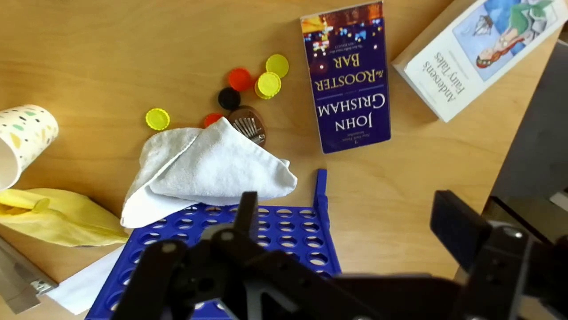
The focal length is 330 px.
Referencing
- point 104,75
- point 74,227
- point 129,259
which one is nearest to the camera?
point 129,259

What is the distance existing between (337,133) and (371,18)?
155mm

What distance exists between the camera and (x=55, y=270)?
1.921 ft

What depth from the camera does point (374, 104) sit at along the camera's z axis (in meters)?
0.457

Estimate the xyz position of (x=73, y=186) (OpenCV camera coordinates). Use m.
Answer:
(-0.334, 0.038, 0.513)

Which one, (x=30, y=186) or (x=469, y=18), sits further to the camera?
(x=30, y=186)

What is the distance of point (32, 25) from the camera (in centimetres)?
41.1

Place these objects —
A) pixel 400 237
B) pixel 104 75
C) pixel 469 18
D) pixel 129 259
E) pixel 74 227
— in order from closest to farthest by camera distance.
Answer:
pixel 129 259
pixel 469 18
pixel 104 75
pixel 74 227
pixel 400 237

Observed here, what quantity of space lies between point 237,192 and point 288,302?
35.2 cm

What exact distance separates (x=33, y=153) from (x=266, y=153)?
0.964ft

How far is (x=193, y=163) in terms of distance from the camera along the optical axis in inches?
16.68

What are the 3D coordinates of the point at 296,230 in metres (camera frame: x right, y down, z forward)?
(0.014, 0.094, 0.449)

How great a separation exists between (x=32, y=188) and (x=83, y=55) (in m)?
0.237

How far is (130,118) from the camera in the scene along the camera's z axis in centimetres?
47.2

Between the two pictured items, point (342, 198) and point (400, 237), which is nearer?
point (342, 198)

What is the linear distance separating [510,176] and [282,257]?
47.12 inches

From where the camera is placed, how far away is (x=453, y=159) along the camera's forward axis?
541 mm

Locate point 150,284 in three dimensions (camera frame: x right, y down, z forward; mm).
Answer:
(-38, 34, 91)

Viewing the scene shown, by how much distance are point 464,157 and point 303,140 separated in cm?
27.4

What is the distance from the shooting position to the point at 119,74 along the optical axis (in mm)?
443

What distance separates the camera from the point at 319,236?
17.28 inches

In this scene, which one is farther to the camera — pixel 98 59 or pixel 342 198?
pixel 342 198

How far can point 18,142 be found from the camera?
380 millimetres
